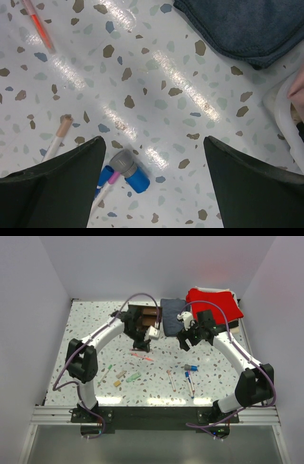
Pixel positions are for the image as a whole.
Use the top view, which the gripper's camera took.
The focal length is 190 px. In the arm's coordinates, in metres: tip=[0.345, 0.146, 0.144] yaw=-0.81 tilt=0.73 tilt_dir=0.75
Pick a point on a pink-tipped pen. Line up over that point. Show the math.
Pink-tipped pen: at (107, 186)
Spot straight below the gripper: (154, 116)
Error right in the image ~ -0.075 m
Error up in the image ~ -0.115 m
Image right, in the arm's axes = (cos(yaw), sin(yaw)) = (cos(-0.81), sin(-0.81)) = (0.689, -0.724)
Image up, in the arm's axes = (-sin(yaw), cos(yaw)) = (0.724, 0.689)
Move = error right * image right + error up * image up = -0.075 * (0.689, -0.724) + (-0.115) * (0.724, 0.689) = (-0.135, -0.025) m
Target = tip + move = (0.345, 0.146) + (-0.135, -0.025) = (0.210, 0.121) m
Distance to move = sqrt((-0.135)**2 + (-0.025)**2) = 0.137 m
Already lined up (within 0.02 m)? 0.137 >= 0.02, so no
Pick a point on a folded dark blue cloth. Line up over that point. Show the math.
Folded dark blue cloth: at (237, 28)
Spot straight below the gripper: (154, 116)
Error right in the image ~ 0.112 m
Error up in the image ~ 0.122 m
Image right, in the arm's axes = (cos(yaw), sin(yaw)) = (cos(-0.81), sin(-0.81)) = (0.689, -0.724)
Image up, in the arm's axes = (-sin(yaw), cos(yaw)) = (0.724, 0.689)
Move = error right * image right + error up * image up = 0.112 * (0.689, -0.724) + 0.122 * (0.724, 0.689) = (0.165, 0.003) m
Target = tip + move = (0.345, 0.146) + (0.165, 0.003) = (0.510, 0.149) m
Distance to move = sqrt(0.165**2 + 0.003**2) = 0.165 m
Already lined up (within 0.02 m)? 0.165 >= 0.02, so no
